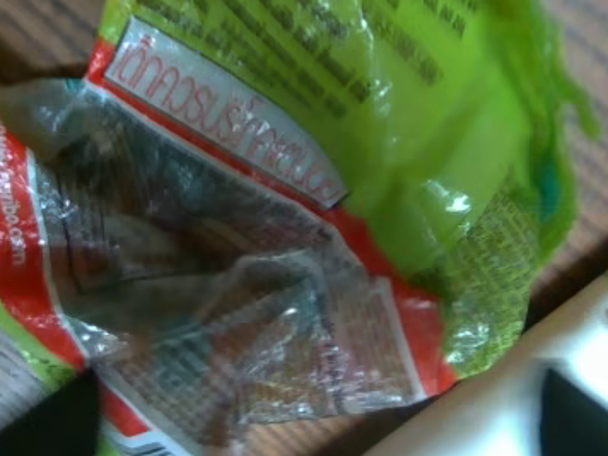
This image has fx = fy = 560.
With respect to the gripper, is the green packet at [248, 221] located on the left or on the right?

Left.

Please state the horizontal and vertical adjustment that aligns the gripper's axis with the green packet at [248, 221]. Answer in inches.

Left by 0.4 in and up by 0.8 in.

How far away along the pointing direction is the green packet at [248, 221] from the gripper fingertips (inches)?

0.9 in.

